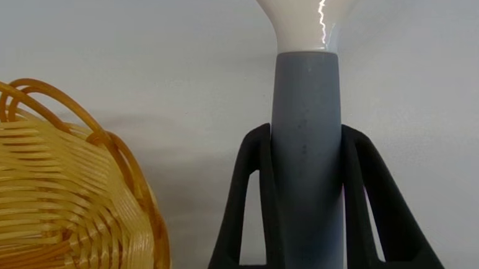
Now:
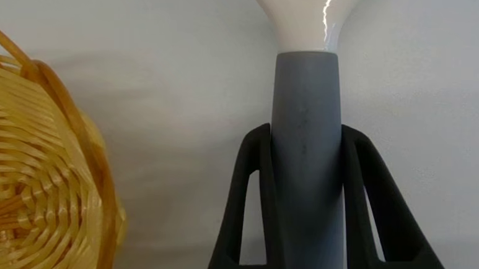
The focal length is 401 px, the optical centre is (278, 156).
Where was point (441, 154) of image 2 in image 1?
[438, 208]
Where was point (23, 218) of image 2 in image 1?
[69, 261]
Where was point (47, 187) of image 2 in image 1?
[92, 234]
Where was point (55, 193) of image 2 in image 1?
[99, 239]
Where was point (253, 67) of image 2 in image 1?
hidden
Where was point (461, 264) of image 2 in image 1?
out of view
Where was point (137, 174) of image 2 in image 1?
[170, 221]
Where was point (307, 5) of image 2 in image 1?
moved
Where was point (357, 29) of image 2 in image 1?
[364, 99]
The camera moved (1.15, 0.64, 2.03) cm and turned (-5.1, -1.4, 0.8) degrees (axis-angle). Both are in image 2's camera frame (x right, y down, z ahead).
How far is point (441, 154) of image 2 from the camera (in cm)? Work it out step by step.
In image 1: (438, 208)
Lens distortion: small
Corrected for the turn = (438, 208) rotated by (5.1, 1.4, -0.8) degrees = (449, 170)
Disparity in y = 170 − 154 = 16 px
Pixels from centre = 170 − 156 = 14 px
Depth = (focal length × move down − pixels from centre × move ahead) ÷ disparity = (401 × 0.64 − 14 × 2.03) ÷ 16 = (256.64 − 28.42) ÷ 16 = 228.22 ÷ 16 = 14.3 cm
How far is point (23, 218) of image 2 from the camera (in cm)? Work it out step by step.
In image 1: (69, 261)
Lens distortion: small
Corrected for the turn = (69, 261) rotated by (5.1, 1.4, -0.8) degrees = (86, 225)
Disparity in x = 86 − 23 = 63 px
Pixels from centre = 86 − 278 = -192 px
Depth = (focal length × move right − pixels from centre × move ahead) ÷ disparity = (401 × 1.15 − (-192) × 2.03) ÷ 63 = (461.15 − (-389.76)) ÷ 63 = 850.91 ÷ 63 = 13.5 cm
